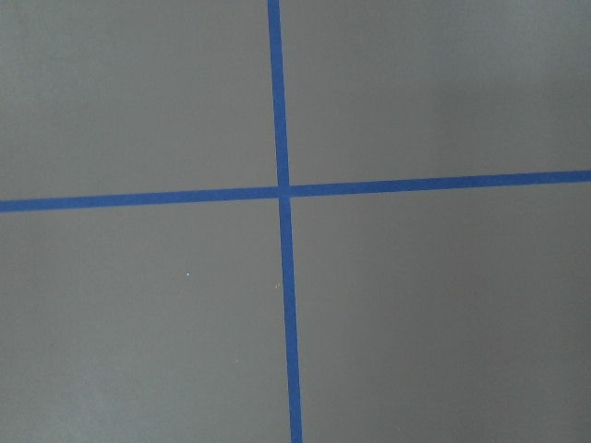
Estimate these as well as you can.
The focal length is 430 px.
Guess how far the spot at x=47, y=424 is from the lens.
about 0.378 meters
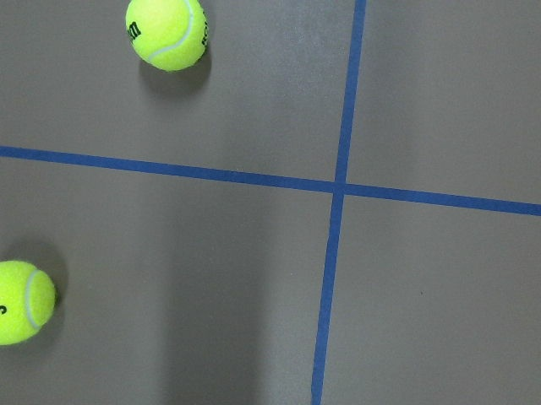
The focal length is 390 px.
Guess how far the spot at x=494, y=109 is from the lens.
about 0.345 meters
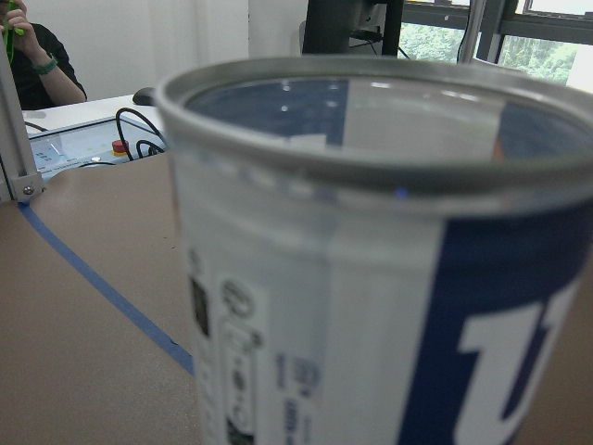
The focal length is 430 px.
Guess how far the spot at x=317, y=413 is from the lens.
about 0.154 meters
